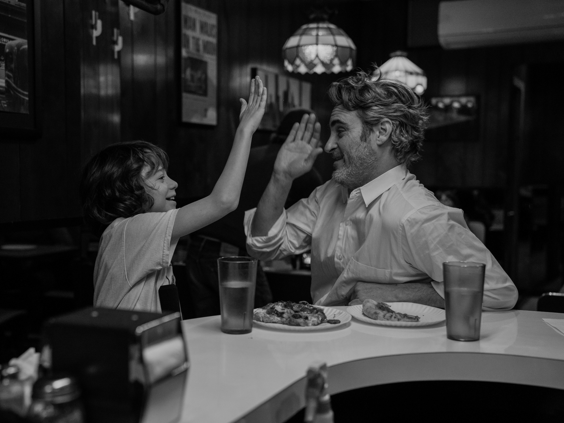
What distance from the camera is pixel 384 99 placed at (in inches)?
79.7

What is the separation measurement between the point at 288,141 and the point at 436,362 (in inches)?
41.8

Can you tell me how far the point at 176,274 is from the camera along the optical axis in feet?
11.1

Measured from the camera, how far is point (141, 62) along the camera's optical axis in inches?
140

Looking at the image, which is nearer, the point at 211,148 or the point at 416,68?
the point at 211,148

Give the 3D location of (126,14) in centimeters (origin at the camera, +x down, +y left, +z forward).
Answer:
(-106, 84, 337)

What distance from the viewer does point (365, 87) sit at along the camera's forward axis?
202 cm

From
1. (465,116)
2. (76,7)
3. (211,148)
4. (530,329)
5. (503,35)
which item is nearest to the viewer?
(530,329)

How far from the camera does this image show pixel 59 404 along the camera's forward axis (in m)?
0.71

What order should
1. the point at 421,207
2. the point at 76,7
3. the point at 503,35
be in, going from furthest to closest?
the point at 503,35 > the point at 76,7 > the point at 421,207

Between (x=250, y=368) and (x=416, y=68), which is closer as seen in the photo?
(x=250, y=368)

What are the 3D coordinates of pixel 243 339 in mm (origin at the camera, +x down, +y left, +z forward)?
(252, 76, 1237)

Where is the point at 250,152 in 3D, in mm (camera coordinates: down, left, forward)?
(-328, 172, 3466)

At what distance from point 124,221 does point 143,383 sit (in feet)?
3.27

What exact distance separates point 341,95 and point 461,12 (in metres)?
4.13

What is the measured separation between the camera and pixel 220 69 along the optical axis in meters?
4.46

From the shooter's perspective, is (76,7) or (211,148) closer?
(76,7)

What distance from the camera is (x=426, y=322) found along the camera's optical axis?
136cm

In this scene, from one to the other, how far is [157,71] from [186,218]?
7.65ft

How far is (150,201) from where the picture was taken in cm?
179

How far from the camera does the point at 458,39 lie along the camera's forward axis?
5.83 metres

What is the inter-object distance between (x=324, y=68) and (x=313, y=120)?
2.08m

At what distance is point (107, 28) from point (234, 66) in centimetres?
155
